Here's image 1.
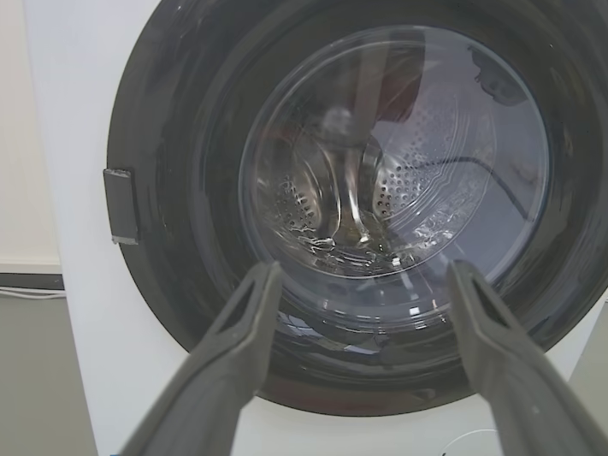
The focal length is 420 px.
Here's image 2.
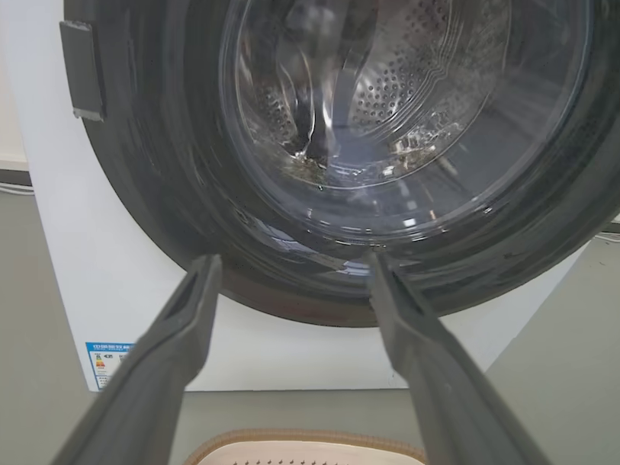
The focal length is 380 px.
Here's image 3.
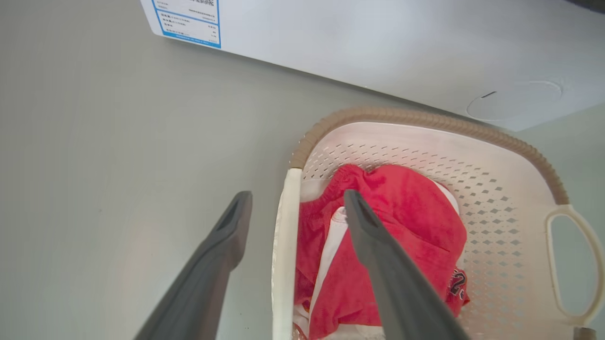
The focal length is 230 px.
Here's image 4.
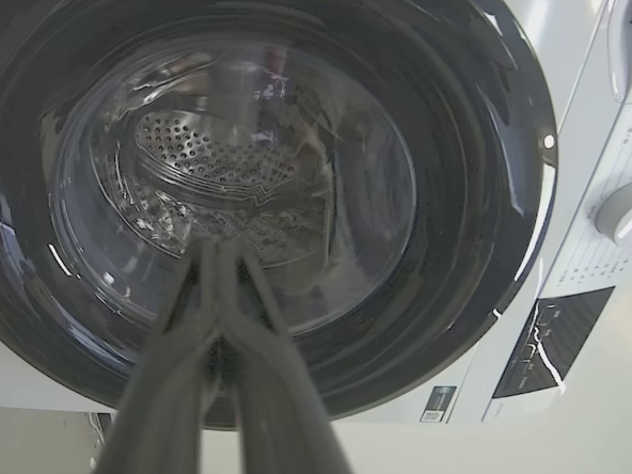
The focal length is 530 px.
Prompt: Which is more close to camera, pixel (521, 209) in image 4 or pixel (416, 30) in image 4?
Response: Pixel (416, 30) in image 4.

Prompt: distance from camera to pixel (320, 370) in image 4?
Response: 50.1cm.

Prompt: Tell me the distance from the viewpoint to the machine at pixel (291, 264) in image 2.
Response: 35.5cm.

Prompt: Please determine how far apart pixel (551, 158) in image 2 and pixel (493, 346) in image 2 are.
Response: 30.2cm.

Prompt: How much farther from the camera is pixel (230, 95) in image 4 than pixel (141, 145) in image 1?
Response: 5.5cm.

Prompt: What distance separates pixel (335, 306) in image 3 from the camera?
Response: 21.7cm.

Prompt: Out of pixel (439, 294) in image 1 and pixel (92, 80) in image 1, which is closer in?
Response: Pixel (92, 80) in image 1.

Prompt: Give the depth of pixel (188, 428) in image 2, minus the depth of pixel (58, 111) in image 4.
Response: 13.0cm.

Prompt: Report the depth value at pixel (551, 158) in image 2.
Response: 33.9cm.

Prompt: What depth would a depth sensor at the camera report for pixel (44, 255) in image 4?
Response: 40.1cm.

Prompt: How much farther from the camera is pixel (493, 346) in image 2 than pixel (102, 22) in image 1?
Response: 22.3cm.

